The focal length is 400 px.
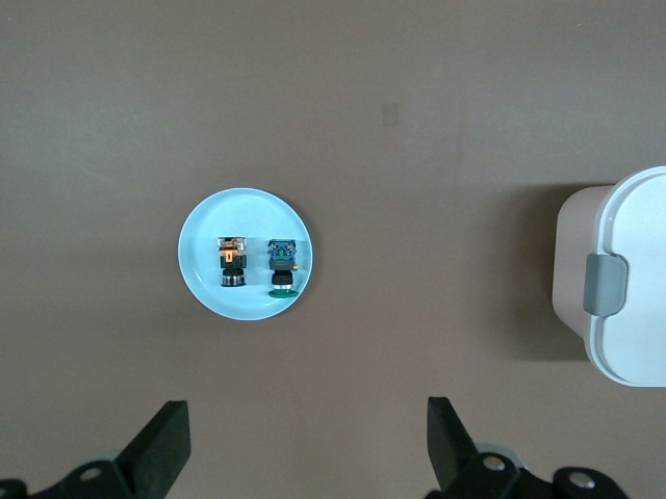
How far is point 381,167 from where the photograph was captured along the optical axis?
1.781 feet

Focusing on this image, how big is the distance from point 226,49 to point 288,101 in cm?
10.3

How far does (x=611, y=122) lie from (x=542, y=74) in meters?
0.112

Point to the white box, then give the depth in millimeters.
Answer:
(636,282), 410 millimeters

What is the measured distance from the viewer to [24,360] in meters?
0.604

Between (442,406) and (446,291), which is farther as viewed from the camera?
(446,291)

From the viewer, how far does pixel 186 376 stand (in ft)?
1.981

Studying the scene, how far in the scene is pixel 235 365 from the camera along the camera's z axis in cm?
59.9

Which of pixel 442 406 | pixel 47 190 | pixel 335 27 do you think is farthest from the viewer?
pixel 47 190

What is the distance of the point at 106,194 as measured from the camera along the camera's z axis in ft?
1.829

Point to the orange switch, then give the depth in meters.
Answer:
(231, 260), 0.533 meters

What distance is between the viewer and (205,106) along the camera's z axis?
534 millimetres

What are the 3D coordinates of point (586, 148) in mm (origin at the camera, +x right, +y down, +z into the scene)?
(333, -141, 533)

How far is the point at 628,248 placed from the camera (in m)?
0.405

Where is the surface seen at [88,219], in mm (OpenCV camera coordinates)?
(-349, -48, 564)

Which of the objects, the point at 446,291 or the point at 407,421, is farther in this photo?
the point at 407,421

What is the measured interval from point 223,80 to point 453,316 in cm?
45.1

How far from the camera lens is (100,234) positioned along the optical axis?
568 millimetres

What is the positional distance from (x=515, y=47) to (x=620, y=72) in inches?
5.52
